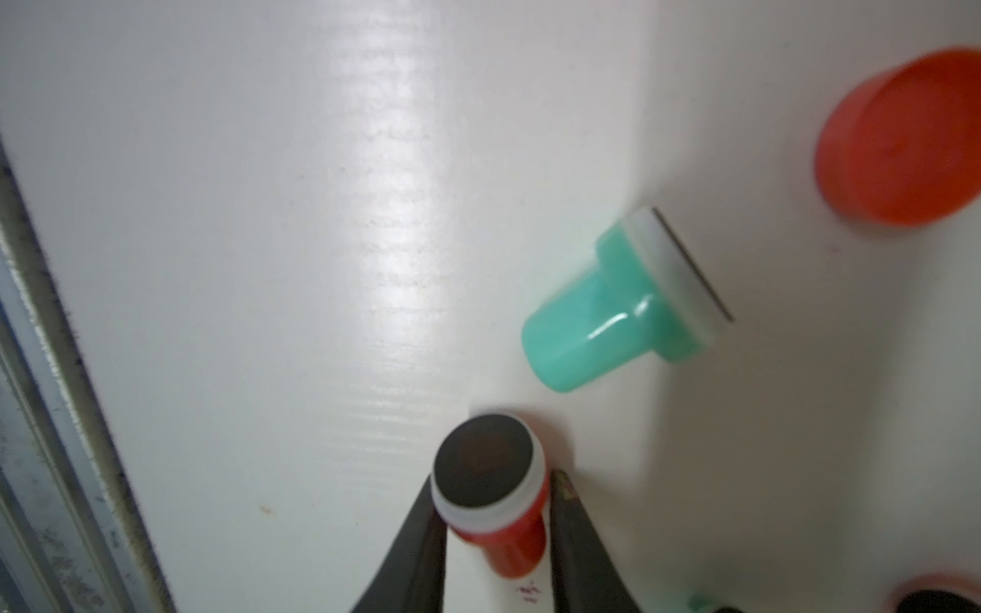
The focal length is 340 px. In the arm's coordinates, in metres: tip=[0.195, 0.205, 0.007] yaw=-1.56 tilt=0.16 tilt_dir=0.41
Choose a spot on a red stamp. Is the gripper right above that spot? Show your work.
Red stamp: at (510, 540)
Spot straight below the gripper: (500, 496)
Offset right in the image: about 0.003 m
Offset up in the image: about 0.010 m (as if seen from straight overhead; perspective puts the point's pixel below the landing spot)
Image right, in the arm's axes = (cos(yaw), sin(yaw)) = (cos(-1.56), sin(-1.56)) = (0.011, -1.000)
Image up, in the arm's axes = (-sin(yaw), cos(yaw)) = (1.000, 0.011)
Move = offset right * image right + offset up * image up = 0.003 * (0.011, -1.000) + 0.010 * (1.000, 0.011) = (0.010, -0.003) m
Target = tip + move = (0.195, 0.205) + (0.010, -0.003) = (0.205, 0.202) m
Length of the move = sqrt(0.010^2 + (-0.003)^2) = 0.010 m
Lined up (within 0.02 m)? 0.010 < 0.02, so yes
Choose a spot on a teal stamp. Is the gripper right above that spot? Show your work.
Teal stamp: at (601, 317)
Spot straight below the gripper: (500, 496)
Offset right in the image: about 0.019 m
Offset up in the image: about 0.056 m
Image right, in the arm's axes = (cos(yaw), sin(yaw)) = (cos(-1.56), sin(-1.56)) = (0.011, -1.000)
Image up, in the arm's axes = (-sin(yaw), cos(yaw)) = (1.000, 0.011)
Move = offset right * image right + offset up * image up = 0.019 * (0.011, -1.000) + 0.056 * (1.000, 0.011) = (0.056, -0.018) m
Target = tip + move = (0.195, 0.205) + (0.056, -0.018) = (0.251, 0.187) m
Length of the move = sqrt(0.056^2 + (-0.018)^2) = 0.059 m
Lined up (within 0.02 m)? 0.059 >= 0.02, so no
